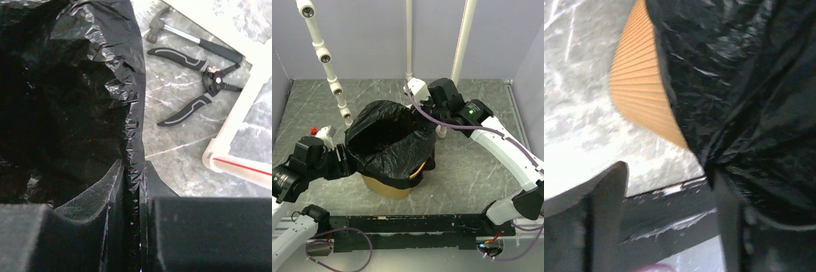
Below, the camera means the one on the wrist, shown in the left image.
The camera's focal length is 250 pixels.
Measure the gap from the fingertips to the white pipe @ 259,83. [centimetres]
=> 34.4 cm
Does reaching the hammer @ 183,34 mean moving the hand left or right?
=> Right
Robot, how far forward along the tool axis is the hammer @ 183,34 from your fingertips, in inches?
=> 12.1 in
